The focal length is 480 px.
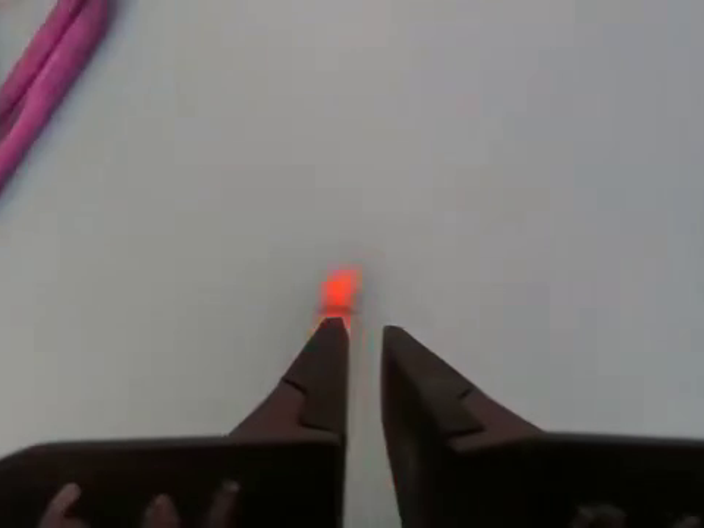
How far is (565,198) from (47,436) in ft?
0.474

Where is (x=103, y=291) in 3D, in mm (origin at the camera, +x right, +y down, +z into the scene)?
(-65, 7, 119)

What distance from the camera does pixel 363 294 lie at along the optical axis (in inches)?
4.71

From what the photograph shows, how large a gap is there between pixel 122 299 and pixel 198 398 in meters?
0.032

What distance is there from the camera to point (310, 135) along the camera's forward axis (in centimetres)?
12.3

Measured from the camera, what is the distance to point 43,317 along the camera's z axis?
11.8 centimetres

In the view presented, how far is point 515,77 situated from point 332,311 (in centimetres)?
7.6

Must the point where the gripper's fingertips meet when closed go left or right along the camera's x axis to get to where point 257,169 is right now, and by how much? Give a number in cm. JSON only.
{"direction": "left", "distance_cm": 2.8}

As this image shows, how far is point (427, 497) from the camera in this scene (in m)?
0.074

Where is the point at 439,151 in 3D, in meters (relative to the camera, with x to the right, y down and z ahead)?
(0.022, -0.029, 0.122)

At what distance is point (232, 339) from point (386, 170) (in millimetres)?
58

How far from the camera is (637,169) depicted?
0.122 metres

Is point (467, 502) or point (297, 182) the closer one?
point (467, 502)

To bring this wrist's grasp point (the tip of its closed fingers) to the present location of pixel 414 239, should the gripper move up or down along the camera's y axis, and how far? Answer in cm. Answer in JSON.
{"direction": "up", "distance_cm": 2.5}

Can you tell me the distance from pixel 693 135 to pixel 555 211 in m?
0.039

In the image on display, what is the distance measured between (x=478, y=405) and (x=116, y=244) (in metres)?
0.098

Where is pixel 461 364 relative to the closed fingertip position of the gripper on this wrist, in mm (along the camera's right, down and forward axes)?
(23, 6, 9)

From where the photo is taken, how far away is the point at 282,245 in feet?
0.395

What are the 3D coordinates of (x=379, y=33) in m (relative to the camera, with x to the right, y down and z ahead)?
(0.007, -0.061, 0.125)

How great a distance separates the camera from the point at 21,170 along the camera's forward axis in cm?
12.2

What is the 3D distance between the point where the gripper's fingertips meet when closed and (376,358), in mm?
10

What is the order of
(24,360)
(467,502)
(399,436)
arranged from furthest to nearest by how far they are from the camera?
(24,360) → (399,436) → (467,502)

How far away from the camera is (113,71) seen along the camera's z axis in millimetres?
124

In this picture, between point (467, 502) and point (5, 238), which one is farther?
point (5, 238)

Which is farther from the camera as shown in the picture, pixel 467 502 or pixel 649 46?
pixel 649 46

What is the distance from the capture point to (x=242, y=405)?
118 mm

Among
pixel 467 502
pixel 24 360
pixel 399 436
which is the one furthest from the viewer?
pixel 24 360
